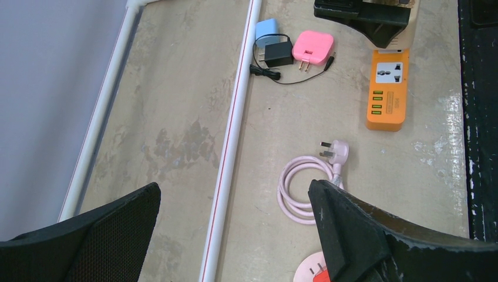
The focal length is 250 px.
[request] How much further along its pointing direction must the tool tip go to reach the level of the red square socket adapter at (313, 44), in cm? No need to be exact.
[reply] 34 centimeters
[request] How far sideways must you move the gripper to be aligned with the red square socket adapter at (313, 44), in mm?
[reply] 116 millimeters right
